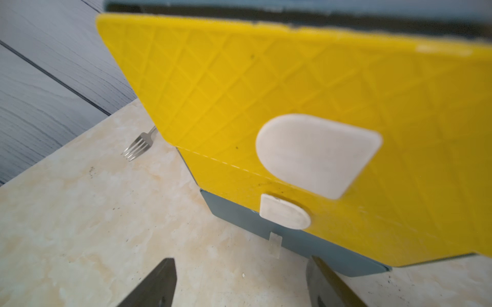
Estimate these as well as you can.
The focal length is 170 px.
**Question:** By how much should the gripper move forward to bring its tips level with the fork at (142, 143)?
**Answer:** 24.3 centimetres

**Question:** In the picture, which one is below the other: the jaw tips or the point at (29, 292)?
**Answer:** the point at (29, 292)

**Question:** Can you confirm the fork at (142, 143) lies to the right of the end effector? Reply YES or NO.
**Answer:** NO

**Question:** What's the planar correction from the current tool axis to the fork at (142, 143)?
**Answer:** left by 19.2 centimetres, down by 2.7 centimetres

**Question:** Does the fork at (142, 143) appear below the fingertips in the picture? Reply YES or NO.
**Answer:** NO

